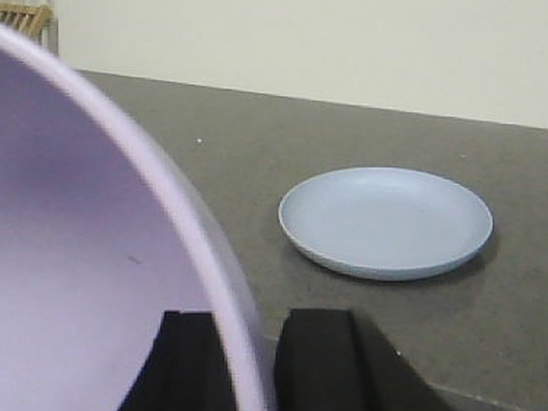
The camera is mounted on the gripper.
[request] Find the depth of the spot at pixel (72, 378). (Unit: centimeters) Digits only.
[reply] 15.7
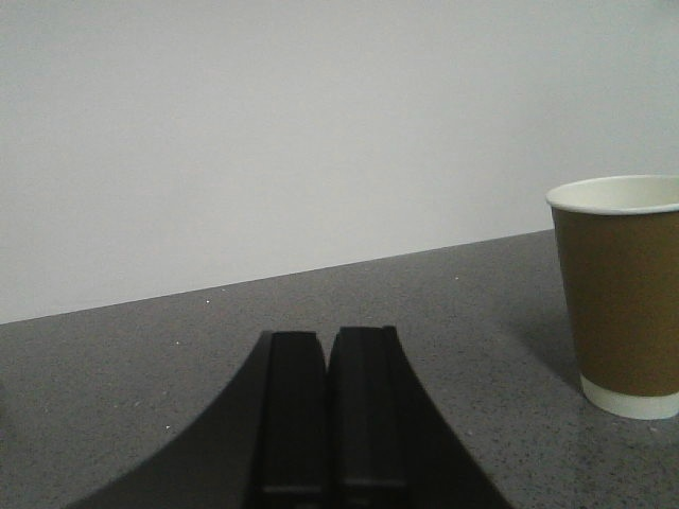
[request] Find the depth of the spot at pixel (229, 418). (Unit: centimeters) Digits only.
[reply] 8.1
